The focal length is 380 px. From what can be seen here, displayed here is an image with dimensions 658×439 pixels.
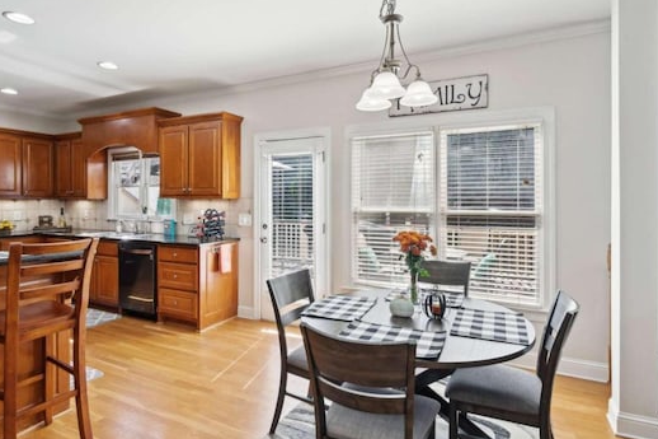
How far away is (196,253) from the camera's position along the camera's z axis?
3.95 m

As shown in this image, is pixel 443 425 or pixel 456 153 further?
pixel 456 153

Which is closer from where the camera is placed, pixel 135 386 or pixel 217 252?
pixel 135 386

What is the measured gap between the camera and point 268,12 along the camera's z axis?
106 inches

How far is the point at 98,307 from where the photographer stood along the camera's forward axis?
466 centimetres

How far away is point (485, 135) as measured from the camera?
3.28 m

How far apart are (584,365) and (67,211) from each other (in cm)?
678

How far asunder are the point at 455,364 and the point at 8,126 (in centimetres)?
655

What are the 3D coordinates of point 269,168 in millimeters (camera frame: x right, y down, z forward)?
(-666, -576, 4279)

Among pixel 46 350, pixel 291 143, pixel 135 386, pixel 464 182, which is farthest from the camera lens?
pixel 291 143

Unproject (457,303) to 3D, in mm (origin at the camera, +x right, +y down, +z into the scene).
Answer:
(755, 488, 2306)

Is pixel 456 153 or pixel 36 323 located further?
pixel 456 153

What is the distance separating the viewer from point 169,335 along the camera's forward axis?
387 cm

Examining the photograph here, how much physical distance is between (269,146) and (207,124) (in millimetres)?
753

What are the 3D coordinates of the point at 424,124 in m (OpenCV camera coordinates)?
(0.87, -0.87, 3.48)

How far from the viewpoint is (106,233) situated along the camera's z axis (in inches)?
200

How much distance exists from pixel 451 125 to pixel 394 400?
8.55 feet

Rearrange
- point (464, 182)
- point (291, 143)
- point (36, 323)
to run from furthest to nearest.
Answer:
point (291, 143) → point (464, 182) → point (36, 323)

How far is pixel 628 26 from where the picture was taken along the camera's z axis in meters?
2.23

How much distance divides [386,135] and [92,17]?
8.38ft

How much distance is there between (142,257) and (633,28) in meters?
4.58

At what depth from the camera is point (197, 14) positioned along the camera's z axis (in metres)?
2.72

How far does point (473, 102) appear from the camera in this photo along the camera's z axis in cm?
330
